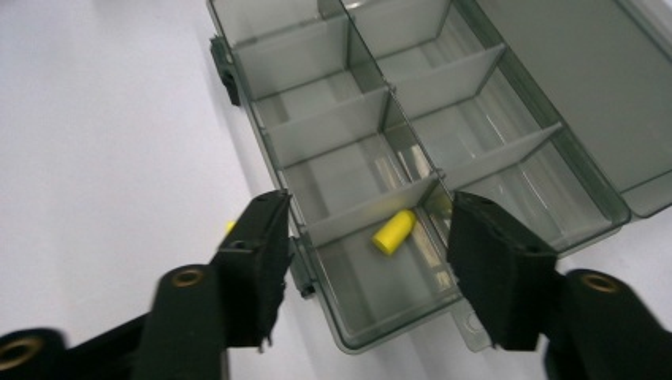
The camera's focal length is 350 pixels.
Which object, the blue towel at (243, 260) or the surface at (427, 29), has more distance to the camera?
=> No blue towel in view, so I can't say.
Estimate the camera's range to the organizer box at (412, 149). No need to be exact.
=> around 162 mm
